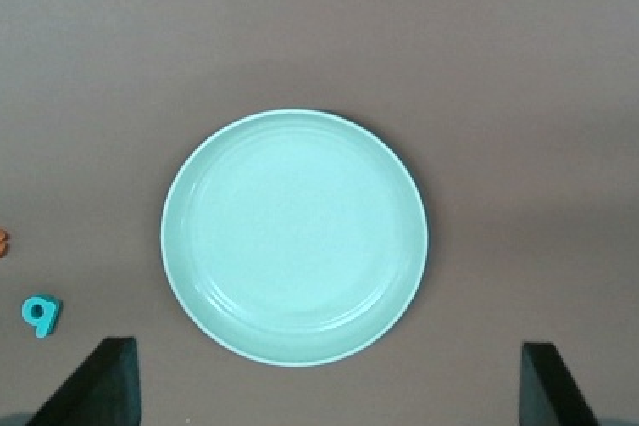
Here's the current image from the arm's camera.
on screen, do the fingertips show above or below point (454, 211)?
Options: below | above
below
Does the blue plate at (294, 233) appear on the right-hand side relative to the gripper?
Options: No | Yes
No
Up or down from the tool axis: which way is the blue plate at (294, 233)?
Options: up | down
down
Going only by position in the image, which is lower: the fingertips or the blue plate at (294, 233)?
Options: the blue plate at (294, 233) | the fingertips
the fingertips
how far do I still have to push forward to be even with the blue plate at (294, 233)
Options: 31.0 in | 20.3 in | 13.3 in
13.3 in
